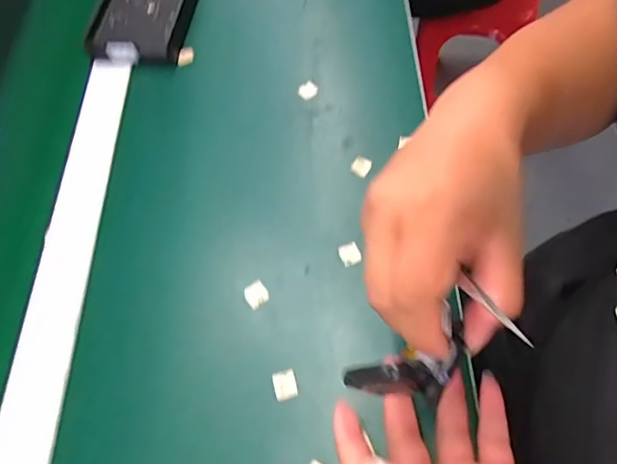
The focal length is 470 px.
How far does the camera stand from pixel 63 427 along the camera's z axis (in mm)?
356

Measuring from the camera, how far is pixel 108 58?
54.4 centimetres

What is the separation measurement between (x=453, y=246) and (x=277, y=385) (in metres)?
0.20

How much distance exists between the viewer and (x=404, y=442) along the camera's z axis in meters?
0.27

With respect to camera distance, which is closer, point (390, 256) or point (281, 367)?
point (390, 256)

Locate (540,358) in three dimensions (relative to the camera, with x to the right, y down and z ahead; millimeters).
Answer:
(173, 94, 320)

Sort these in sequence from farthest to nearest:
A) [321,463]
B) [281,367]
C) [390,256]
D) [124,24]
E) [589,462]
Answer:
[124,24]
[281,367]
[321,463]
[589,462]
[390,256]

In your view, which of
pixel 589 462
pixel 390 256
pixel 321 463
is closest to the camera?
pixel 390 256

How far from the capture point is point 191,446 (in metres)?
0.34

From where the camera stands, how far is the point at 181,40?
0.55 m

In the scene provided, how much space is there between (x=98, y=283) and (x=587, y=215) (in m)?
0.50

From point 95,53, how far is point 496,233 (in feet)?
1.59

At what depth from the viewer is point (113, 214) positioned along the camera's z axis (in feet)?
1.52

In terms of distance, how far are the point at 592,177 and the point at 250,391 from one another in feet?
1.36

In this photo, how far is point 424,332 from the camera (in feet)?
0.66

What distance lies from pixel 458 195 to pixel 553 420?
0.646ft

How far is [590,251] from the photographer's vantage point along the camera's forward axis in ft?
1.27

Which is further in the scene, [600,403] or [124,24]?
[124,24]

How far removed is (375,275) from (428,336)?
0.04 m

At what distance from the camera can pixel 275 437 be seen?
32.8 cm

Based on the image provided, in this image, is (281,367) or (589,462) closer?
(589,462)

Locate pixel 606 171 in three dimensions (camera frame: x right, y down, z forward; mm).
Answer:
(325, -67, 469)

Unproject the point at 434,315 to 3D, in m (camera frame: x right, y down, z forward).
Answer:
(0.056, 0.037, 0.198)
